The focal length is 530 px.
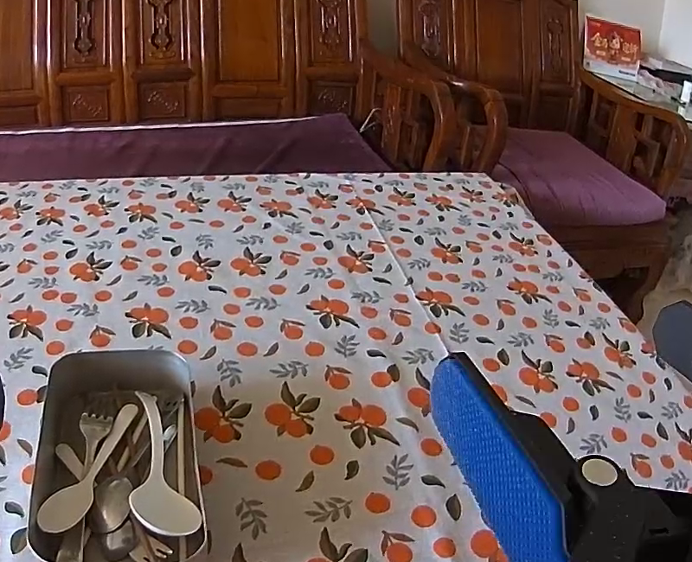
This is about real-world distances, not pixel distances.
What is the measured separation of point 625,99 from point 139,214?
146.4 centimetres

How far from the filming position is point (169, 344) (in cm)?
53.3

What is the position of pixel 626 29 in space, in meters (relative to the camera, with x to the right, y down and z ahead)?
(1.112, -0.862, 1.638)

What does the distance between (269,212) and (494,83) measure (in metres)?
1.140

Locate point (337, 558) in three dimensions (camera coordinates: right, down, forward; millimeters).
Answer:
(5, 214, 372)

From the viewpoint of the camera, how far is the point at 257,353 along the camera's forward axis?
21.47 inches

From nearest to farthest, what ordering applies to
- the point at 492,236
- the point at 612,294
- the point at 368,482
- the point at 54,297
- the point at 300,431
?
the point at 368,482
the point at 300,431
the point at 54,297
the point at 492,236
the point at 612,294

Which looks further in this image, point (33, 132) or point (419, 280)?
point (33, 132)

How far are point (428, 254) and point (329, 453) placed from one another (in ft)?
1.214

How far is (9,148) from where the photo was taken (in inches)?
44.33

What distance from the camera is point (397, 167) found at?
4.150 feet

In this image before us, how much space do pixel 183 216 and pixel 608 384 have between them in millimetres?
621

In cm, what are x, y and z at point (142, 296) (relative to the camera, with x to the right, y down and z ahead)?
(-23.5, 2.1, 58.8)

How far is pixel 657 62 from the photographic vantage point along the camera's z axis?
1.693m

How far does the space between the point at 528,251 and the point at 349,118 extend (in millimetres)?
889

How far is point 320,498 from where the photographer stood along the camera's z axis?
1.366ft

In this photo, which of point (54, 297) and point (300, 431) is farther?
point (54, 297)

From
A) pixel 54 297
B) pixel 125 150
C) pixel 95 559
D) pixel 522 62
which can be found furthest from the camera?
pixel 522 62

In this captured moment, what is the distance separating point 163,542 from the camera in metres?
0.344

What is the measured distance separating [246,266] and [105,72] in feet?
3.225

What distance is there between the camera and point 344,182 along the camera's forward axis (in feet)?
2.971

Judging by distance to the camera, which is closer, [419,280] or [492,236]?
[419,280]

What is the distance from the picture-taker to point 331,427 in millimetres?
480
